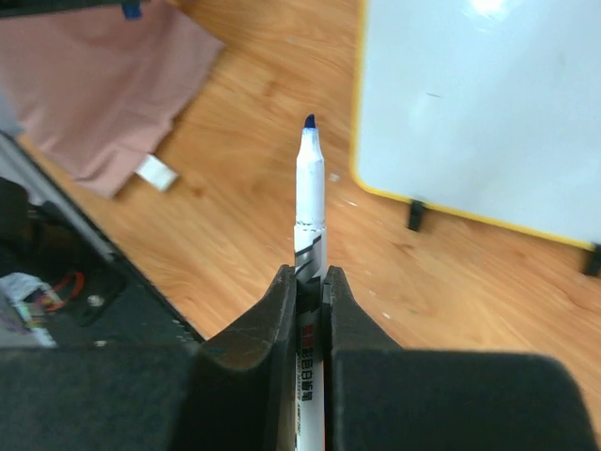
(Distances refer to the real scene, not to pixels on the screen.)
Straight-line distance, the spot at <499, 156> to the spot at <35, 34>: 47.9 centimetres.
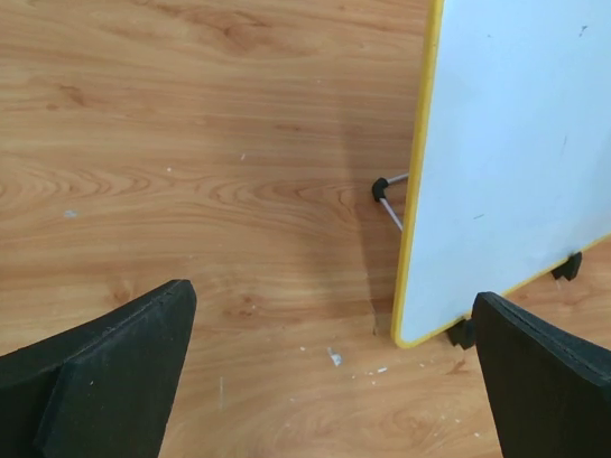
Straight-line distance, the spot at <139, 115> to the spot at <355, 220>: 20.8 centimetres.
